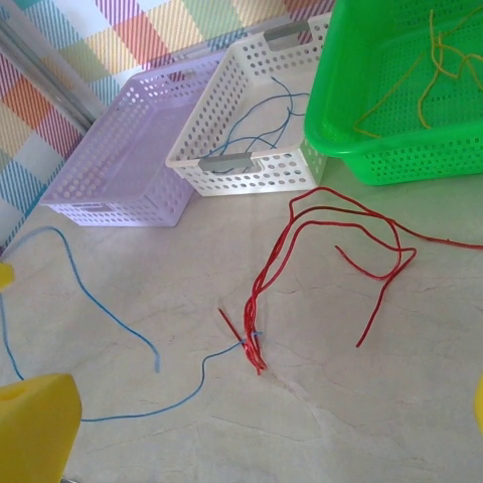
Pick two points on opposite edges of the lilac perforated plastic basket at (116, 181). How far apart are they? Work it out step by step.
True size ~ 36.1 cm
Edge pixels: (99, 225), (219, 53)
Size in the image = sqrt((219 - 99)**2 + (225 - 53)**2) = 210 px
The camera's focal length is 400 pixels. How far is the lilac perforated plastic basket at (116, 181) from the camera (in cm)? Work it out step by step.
Distance = focal length * true size / size in the image = 400 * 36.1 / 210 = 68.8 cm
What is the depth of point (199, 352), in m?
0.44
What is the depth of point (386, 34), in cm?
61.2
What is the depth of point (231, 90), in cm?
66.8
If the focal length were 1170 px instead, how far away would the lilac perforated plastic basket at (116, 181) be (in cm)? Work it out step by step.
Distance = focal length * true size / size in the image = 1170 * 36.1 / 210 = 201.1 cm
